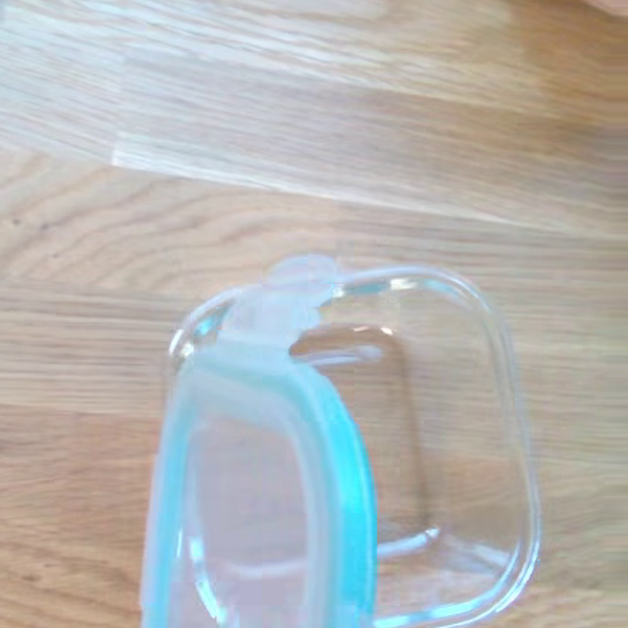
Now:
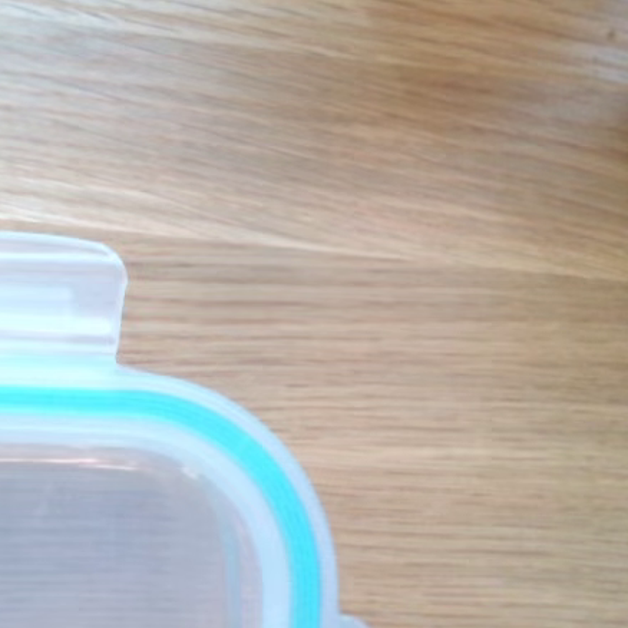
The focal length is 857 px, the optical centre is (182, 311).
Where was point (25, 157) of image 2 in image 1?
[347, 163]
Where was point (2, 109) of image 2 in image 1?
[334, 136]
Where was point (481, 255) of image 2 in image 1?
[606, 233]
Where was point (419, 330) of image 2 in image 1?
[572, 275]
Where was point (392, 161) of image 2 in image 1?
[554, 175]
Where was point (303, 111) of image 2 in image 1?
[504, 144]
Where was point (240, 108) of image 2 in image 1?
[468, 140]
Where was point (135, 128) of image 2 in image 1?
[409, 149]
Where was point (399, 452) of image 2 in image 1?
[562, 347]
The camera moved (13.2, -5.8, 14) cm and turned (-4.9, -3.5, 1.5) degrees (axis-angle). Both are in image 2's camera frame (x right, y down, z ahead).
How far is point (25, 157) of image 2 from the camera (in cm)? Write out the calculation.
Match in image 1: (347, 163)
Lens distortion: small
With the camera's turn undone = (347, 163) rotated by (4.9, 3.5, -1.5) degrees = (401, 78)
Parallax in x = 401 − 25 = 376 px
Pixels from centre = 401 − 182 = 219 px
Depth = (focal length × move right − pixels from centre × move ahead) ÷ parallax = (857 × 13.2 − 219 × 14) ÷ 376 = (11312.4 − 3066) ÷ 376 = 8246.4 ÷ 376 = 21.9 cm
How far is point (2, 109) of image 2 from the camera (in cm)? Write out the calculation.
Match in image 1: (334, 136)
Lens distortion: small
With the camera's turn undone = (334, 136) rotated by (4.9, 3.5, -1.5) degrees = (387, 50)
Parallax in x = 387 − 2 = 385 px
Pixels from centre = 387 − 182 = 205 px
Depth = (focal length × move right − pixels from centre × move ahead) ÷ parallax = (857 × 13.2 − 205 × 14) ÷ 385 = (11312.4 − 2870) ÷ 385 = 8442.4 ÷ 385 = 21.9 cm
